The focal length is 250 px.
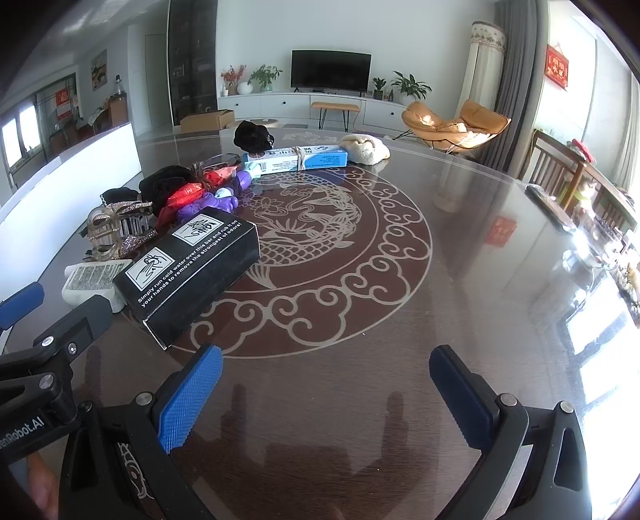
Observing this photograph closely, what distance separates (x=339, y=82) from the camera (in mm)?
2102

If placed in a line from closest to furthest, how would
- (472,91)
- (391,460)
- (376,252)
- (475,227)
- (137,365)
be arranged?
(391,460), (137,365), (376,252), (475,227), (472,91)

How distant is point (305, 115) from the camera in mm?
2320

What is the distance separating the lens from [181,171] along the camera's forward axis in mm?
214

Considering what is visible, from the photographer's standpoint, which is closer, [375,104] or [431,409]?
[431,409]

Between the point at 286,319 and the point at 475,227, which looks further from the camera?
the point at 475,227

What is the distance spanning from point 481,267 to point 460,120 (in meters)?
2.233

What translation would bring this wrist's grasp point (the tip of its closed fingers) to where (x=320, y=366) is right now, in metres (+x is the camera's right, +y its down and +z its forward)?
(-0.003, 0.015, 0.004)

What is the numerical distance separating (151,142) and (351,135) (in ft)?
1.855

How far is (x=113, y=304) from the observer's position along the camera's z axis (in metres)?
0.133

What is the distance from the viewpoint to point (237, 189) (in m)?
0.238

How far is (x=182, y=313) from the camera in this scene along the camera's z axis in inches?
5.18

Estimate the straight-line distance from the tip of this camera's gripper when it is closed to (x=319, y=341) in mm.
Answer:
16

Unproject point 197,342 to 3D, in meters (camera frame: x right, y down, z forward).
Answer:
(-0.080, 0.042, 0.135)

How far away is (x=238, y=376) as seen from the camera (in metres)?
0.124

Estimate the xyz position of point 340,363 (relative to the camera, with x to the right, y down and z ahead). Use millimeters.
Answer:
(9, 51, 135)

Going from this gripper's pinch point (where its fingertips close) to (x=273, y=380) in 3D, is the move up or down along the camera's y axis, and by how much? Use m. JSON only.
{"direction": "down", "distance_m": 0.021}

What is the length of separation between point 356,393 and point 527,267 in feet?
0.802

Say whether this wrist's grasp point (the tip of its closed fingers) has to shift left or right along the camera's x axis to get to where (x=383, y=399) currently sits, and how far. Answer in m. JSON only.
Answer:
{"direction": "right", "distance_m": 0.032}

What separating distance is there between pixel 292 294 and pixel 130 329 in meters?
0.125

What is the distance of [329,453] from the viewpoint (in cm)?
9.9

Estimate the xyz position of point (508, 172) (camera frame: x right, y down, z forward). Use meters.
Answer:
(1.746, -0.974, 1.693)

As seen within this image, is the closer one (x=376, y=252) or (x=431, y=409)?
(x=431, y=409)

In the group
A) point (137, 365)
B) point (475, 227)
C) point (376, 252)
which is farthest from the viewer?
point (475, 227)

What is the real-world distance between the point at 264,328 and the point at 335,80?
9.584 ft

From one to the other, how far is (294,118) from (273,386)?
2.907 meters

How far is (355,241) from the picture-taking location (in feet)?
0.690
